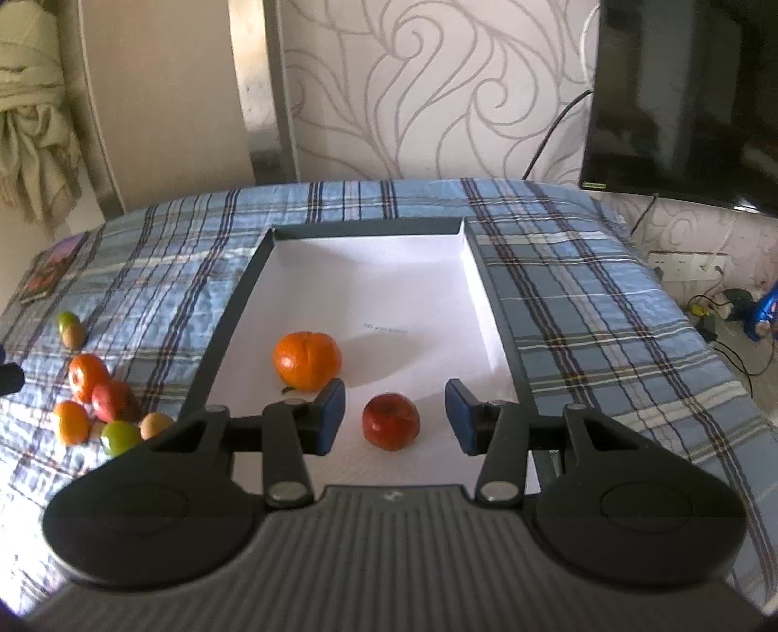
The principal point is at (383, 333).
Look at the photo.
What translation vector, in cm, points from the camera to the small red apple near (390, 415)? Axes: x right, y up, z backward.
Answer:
-0.2, -5.6, -16.7
